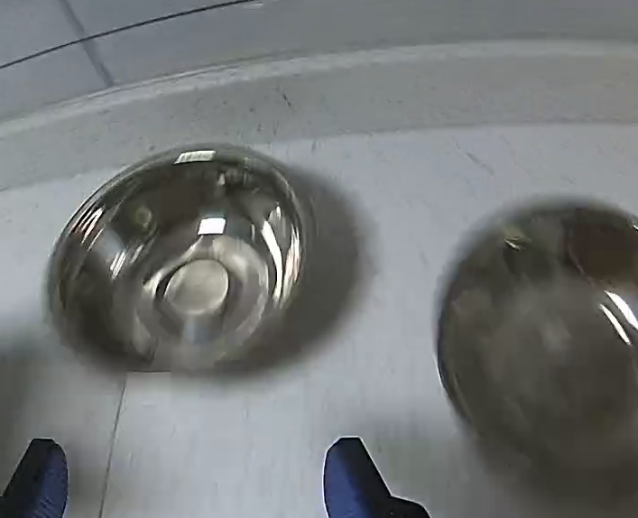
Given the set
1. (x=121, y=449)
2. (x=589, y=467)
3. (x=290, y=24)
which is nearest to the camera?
(x=589, y=467)

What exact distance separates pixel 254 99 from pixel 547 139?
18.8cm

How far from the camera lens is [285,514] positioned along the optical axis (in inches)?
8.57

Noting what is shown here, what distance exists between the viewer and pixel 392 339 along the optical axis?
0.855ft

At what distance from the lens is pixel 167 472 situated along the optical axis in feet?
0.76

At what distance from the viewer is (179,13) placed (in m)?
0.29

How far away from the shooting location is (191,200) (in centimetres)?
30.2

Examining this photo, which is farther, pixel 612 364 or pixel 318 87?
pixel 318 87

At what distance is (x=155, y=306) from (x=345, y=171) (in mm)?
137

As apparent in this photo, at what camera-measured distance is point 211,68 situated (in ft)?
1.05

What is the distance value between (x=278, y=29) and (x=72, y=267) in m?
0.18

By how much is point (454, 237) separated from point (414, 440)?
0.372 ft

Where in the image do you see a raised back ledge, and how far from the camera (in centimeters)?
(457, 80), 32.1 centimeters

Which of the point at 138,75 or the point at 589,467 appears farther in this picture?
the point at 138,75

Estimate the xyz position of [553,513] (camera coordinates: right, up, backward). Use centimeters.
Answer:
(9.7, -9.3, -18.7)

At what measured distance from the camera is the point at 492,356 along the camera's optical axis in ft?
0.74

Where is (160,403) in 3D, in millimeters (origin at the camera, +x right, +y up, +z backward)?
(-75, -69, -252)

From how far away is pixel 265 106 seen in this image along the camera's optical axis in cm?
33.7
